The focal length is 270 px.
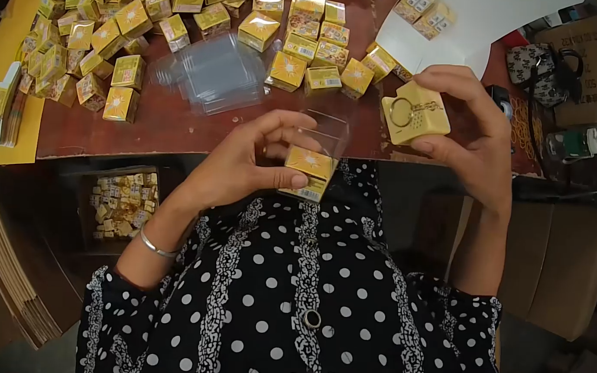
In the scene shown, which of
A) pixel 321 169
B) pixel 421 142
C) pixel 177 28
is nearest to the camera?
pixel 421 142

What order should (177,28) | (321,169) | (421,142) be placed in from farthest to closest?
(177,28)
(321,169)
(421,142)

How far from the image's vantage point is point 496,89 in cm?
41.7

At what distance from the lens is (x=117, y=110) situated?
327 mm

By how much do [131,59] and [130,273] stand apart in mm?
320

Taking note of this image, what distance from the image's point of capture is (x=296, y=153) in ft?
0.99

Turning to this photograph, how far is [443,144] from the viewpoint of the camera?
0.19 meters

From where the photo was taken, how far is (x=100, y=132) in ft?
1.16

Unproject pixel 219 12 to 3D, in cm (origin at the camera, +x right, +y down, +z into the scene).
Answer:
(-12.5, -28.2, 35.3)

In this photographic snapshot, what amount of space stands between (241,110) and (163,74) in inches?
5.80

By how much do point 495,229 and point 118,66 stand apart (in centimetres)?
56.6

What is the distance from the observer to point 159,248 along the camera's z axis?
0.28 meters

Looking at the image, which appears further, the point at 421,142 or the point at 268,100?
the point at 268,100

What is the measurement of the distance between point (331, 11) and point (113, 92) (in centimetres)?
36.9

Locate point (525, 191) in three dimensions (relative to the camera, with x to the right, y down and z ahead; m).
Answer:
(1.238, 0.010, 1.070)

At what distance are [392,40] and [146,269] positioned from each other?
559 millimetres

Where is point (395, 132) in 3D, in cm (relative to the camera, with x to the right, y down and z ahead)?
(8.1, -4.5, 21.1)

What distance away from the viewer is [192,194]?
26.1 centimetres

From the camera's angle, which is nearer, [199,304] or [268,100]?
[199,304]

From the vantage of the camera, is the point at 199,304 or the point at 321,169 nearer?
the point at 199,304

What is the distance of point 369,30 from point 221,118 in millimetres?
320

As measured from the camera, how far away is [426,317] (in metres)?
0.23

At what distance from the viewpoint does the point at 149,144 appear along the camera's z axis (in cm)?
37.1
